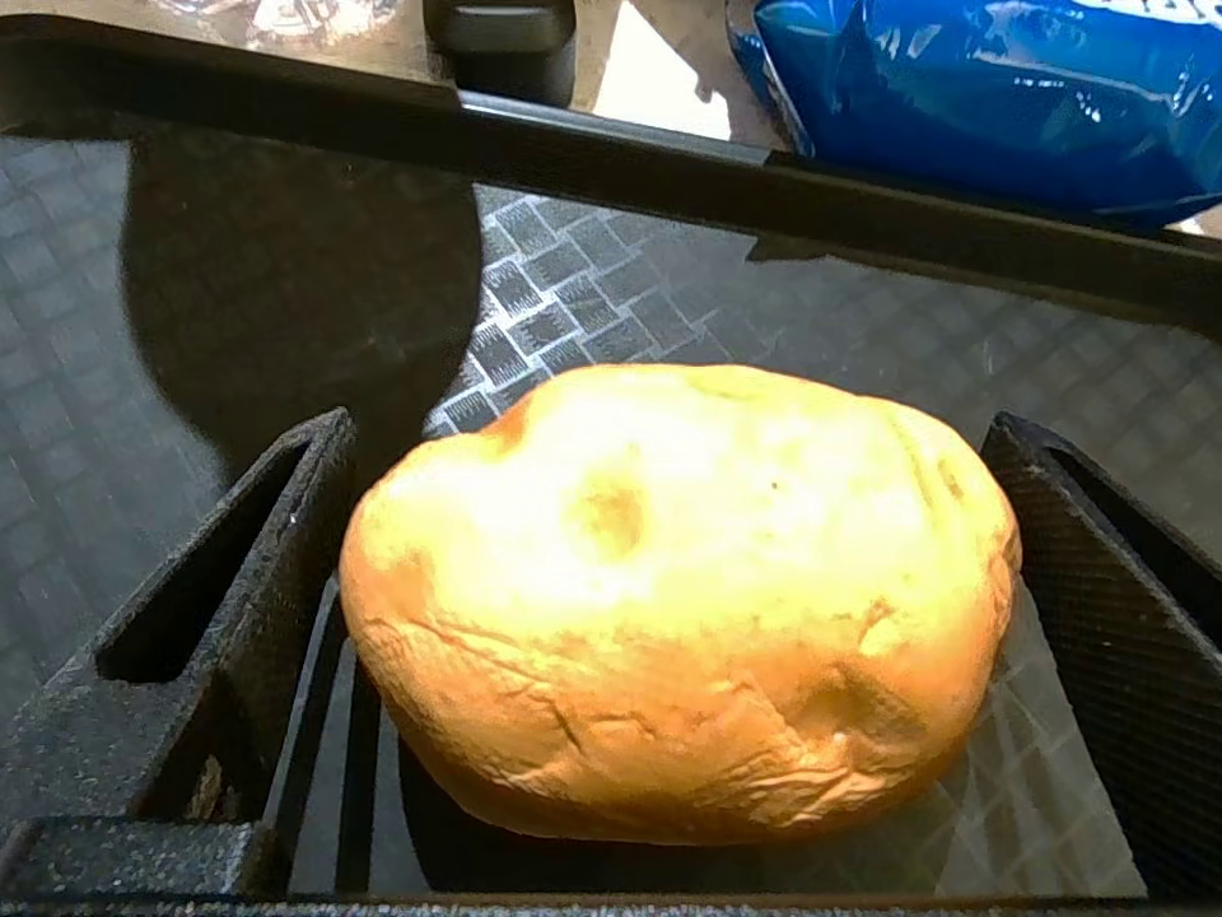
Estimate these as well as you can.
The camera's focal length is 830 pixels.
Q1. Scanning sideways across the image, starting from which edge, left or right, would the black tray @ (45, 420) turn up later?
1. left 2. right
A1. 2.

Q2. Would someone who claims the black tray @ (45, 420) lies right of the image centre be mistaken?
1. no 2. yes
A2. 2.

